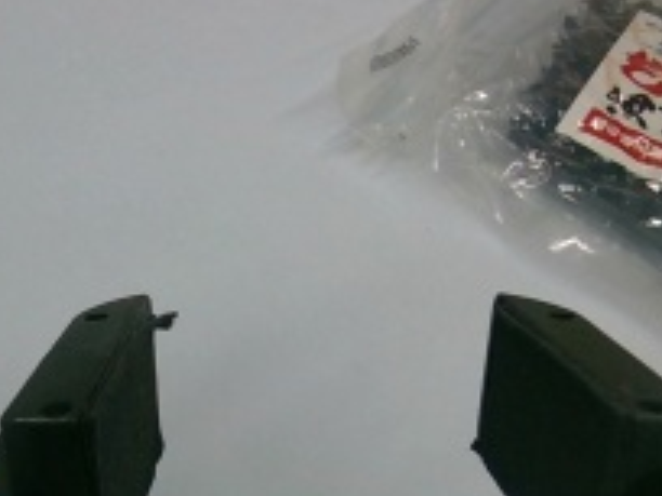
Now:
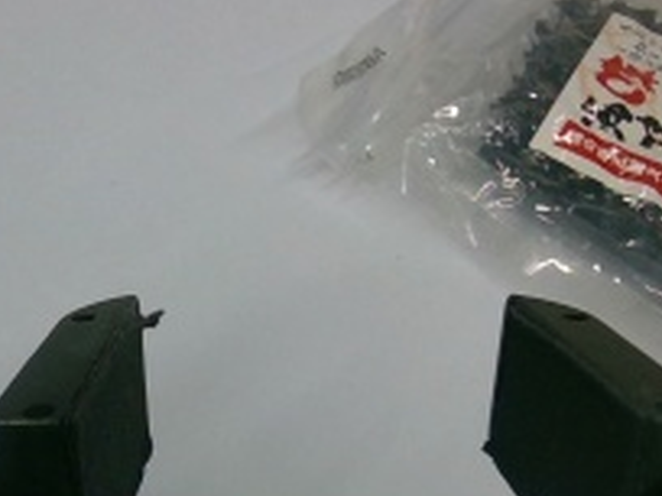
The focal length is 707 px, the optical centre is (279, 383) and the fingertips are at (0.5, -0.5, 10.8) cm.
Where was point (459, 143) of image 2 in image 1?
[489, 125]
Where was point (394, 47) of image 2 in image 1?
[428, 36]
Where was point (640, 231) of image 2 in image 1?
[659, 212]
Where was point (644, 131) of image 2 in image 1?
out of view
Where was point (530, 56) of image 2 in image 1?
[558, 48]
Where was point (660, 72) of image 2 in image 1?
out of view
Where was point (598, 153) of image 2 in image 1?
[621, 140]
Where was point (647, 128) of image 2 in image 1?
out of view
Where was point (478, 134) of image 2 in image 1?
[507, 117]
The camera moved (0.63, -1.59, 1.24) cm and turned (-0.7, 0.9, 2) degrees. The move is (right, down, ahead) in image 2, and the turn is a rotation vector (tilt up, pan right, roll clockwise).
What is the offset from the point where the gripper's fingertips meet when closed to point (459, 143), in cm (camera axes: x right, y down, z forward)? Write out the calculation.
Match in image 1: (489, 125)
Lens distortion: small
With the camera's turn undone = (489, 125) rotated by (0.7, -0.9, -2) degrees = (469, 109)
Shift in y = 109 − 143 = -34 px
Pixels from centre = 109 − 383 = -274 px
Depth = (focal length × move down − pixels from centre × move ahead) / shift = (707 × (-1.59) − (-274) × 1.24) / (-34) = (-1124.13 − (-339.76)) / (-34) = -784.37 / (-34) = 23.1 cm
Right of the camera = (x − centre x) × depth / focal length = (459 − 279) × 23.1 / 707 = 5.9 cm
Down from the camera = (y − centre y) × depth / focal length = (143 − 383) × 23.1 / 707 = -7.8 cm
Offset = (right, down, depth) − fingertips = (5.9, -7.8, 23.1) − (0.5, -0.5, 10.8) = (5.4, -7.3, 12.3) cm
Between the fingers? no
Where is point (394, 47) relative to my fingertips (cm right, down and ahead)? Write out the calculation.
Match in image 1: (428, 36)
Lens distortion: small
With the camera's turn undone = (428, 36) rotated by (0.7, -0.9, -2) degrees = (405, 21)
Shift in y = 21 − 47 = -26 px
Pixels from centre = 21 − 383 = -362 px
Depth = (focal length × move down − pixels from centre × move ahead) / shift = (707 × (-1.59) − (-362) × 1.24) / (-26) = (-1124.13 − (-448.88)) / (-26) = -675.25 / (-26) = 26.0 cm
Right of the camera = (x − centre x) × depth / focal length = (394 − 279) × 26.0 / 707 = 4.2 cm
Down from the camera = (y − centre y) × depth / focal length = (47 − 383) × 26.0 / 707 = -12.4 cm
Offset = (right, down, depth) − fingertips = (4.2, -12.4, 26.0) − (0.5, -0.5, 10.8) = (3.7, -11.9, 15.2) cm
Between the fingers? no
